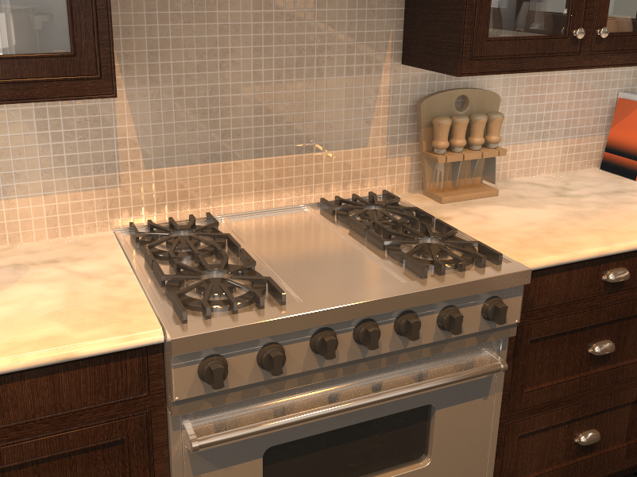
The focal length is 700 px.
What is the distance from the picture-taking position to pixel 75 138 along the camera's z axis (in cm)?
184

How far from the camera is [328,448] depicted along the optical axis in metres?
1.77

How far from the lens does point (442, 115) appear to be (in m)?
2.24

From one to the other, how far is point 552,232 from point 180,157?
1083mm

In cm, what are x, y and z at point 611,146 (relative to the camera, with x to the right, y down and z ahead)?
(108, -34, 262)

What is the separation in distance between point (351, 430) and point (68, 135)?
1057 millimetres

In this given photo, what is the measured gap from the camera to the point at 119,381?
146 centimetres

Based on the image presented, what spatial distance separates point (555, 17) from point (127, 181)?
1.31m

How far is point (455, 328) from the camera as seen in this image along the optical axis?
1687 millimetres

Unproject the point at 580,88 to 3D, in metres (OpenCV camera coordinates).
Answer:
(0.94, -0.54, 2.53)

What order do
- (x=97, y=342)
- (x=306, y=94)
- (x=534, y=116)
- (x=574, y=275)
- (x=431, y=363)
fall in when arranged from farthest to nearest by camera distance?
(x=534, y=116) > (x=306, y=94) > (x=574, y=275) > (x=431, y=363) > (x=97, y=342)

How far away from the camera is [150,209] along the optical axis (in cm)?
200

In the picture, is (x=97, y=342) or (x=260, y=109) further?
(x=260, y=109)

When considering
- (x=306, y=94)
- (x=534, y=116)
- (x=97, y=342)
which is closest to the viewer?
(x=97, y=342)

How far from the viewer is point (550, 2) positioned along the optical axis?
1989mm

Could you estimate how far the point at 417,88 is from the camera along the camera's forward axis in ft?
7.34

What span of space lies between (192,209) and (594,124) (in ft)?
5.06

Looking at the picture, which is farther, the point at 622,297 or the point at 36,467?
the point at 622,297

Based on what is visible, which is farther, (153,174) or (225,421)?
(153,174)

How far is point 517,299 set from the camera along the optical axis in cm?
181

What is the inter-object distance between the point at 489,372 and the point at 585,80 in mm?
1261

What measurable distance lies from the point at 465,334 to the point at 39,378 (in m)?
0.99

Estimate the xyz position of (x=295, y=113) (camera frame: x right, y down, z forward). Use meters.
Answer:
(-0.07, -0.38, 2.09)
